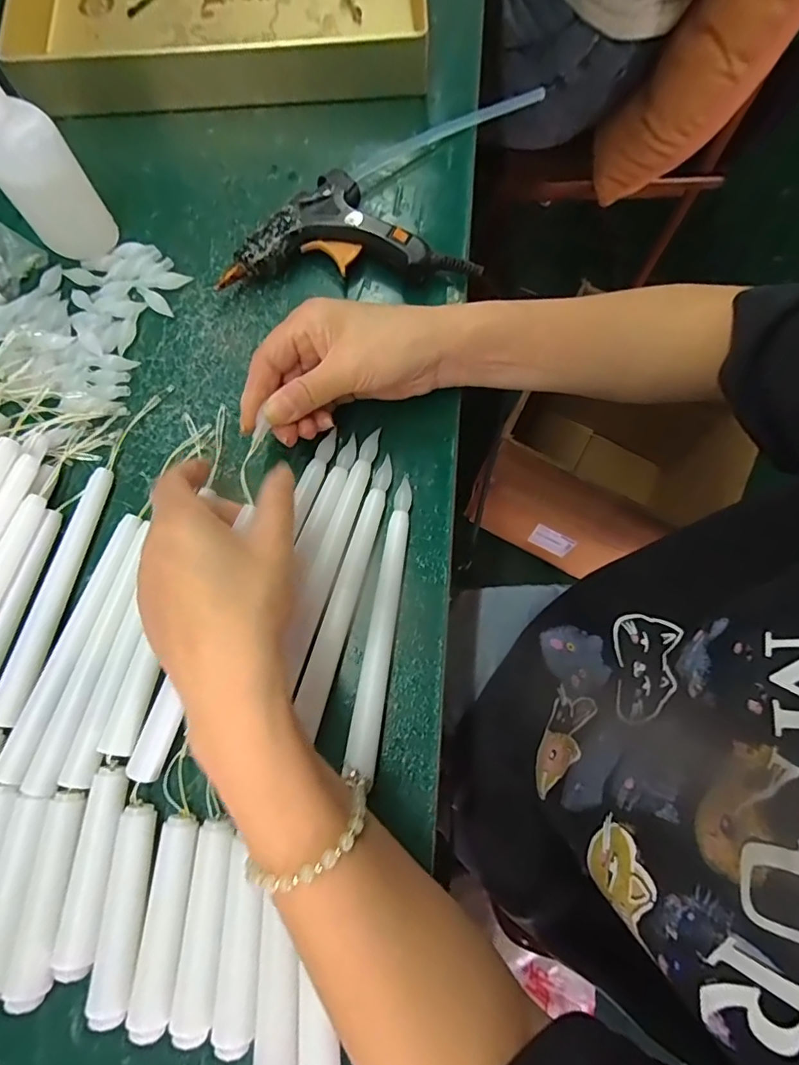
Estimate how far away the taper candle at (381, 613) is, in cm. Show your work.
Opposite edges: (408, 483), (358, 774)
Physical size ≈ 16.9 cm
Apparent size = sqrt((408 - 358)^2 + (774 - 483)^2) = 295 px
Focal length ≈ 510 px
Distance = focal length * physical size / apparent size = 510 * 16.9 / 295 = 29.2 cm
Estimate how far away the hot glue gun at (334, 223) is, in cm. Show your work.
Opposite edges: (217, 283), (483, 270)
Physical size ≈ 18.6 cm
Apparent size = sqrt((483 - 217)^2 + (283 - 270)^2) = 266 px
Distance = focal length * physical size / apparent size = 510 * 18.6 / 266 = 35.7 cm
